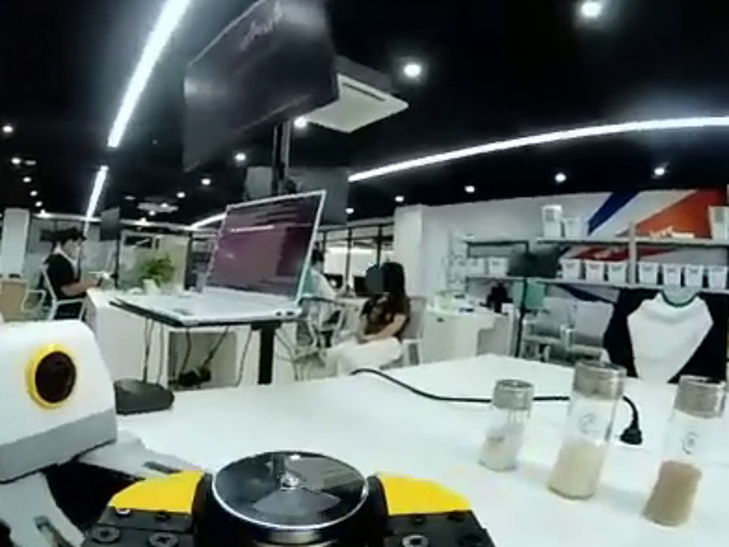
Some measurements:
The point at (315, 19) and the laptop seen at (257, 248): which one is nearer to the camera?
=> The point at (315, 19)
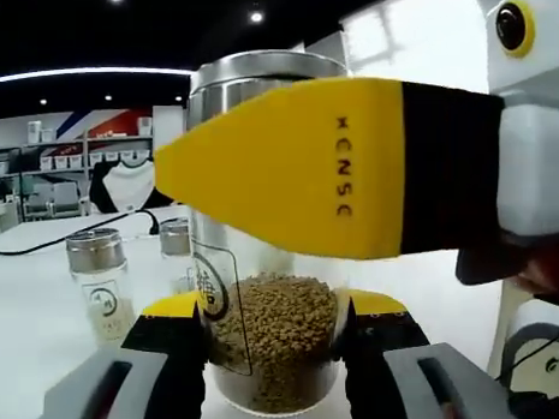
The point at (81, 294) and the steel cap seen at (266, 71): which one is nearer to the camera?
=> The steel cap seen at (266, 71)
